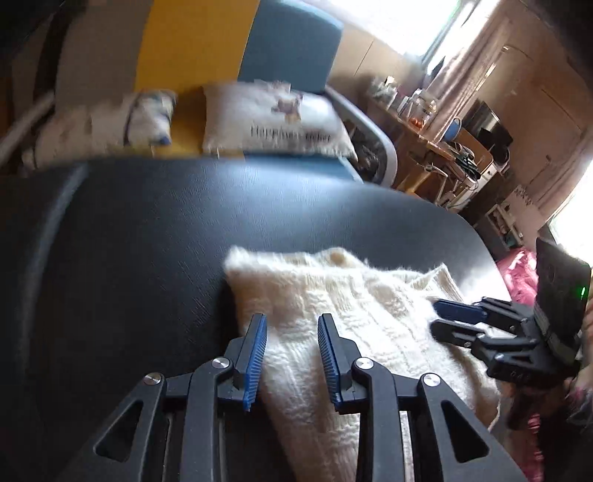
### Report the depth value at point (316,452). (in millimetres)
75 millimetres.

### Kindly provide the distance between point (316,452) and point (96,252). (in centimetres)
21.2 centimetres

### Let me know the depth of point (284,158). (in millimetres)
It's about 657 millimetres away.

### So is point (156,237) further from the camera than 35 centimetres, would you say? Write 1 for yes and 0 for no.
0

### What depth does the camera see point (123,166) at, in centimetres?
Approximately 20.0 centimetres.

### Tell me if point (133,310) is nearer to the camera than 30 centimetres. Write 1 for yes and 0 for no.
1

